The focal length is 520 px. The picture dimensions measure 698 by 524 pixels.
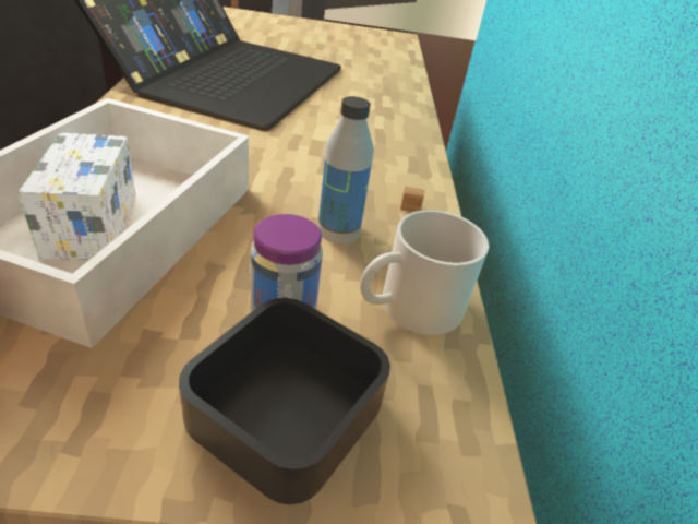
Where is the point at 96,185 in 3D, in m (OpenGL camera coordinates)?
(-0.243, 0.074, -0.498)

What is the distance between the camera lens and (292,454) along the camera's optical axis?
0.391 metres

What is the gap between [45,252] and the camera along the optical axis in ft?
1.700

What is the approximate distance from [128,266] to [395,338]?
0.256 metres

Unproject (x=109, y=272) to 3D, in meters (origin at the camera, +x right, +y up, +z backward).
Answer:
(-0.204, -0.009, -0.441)

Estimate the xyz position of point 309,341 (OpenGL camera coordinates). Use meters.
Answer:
(-0.036, -0.071, -0.467)

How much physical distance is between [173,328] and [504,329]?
62.9 cm

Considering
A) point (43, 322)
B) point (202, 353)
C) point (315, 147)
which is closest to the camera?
point (202, 353)

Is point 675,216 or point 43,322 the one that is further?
point 675,216

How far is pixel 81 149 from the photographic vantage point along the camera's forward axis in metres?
0.546

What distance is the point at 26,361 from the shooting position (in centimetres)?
42.9

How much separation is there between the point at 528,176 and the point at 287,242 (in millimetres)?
598

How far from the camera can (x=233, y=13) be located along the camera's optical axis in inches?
51.62

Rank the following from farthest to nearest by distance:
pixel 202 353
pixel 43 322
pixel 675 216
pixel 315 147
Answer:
pixel 315 147 > pixel 675 216 > pixel 43 322 > pixel 202 353

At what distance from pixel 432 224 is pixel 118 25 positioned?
65.3 centimetres

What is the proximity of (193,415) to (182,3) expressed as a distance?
2.886ft

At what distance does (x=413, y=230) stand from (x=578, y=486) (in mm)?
377

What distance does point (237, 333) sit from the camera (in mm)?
420

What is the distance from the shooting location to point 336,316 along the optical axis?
51.6cm

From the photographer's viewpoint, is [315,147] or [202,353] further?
[315,147]

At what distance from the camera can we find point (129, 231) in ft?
1.505

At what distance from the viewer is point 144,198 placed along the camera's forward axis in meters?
0.628

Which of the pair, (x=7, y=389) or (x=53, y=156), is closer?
(x=7, y=389)
